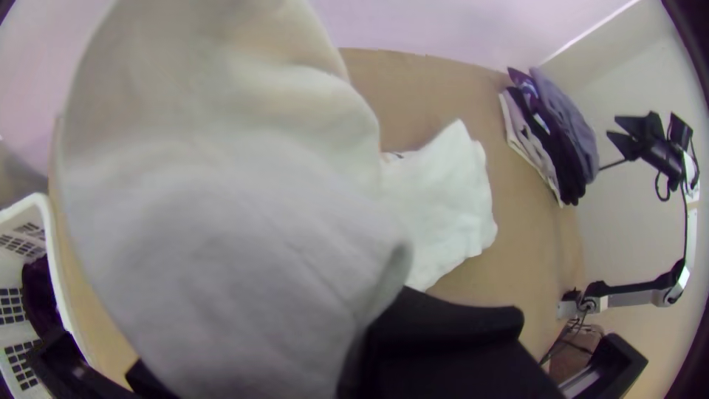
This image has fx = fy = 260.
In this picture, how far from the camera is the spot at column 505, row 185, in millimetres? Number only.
425

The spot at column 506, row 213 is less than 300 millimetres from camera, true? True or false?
false

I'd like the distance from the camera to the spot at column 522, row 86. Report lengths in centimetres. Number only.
41.0

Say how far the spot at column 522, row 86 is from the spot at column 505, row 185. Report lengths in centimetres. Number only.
24.1

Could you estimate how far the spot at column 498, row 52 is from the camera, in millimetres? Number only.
613

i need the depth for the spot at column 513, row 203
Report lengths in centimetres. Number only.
42.5

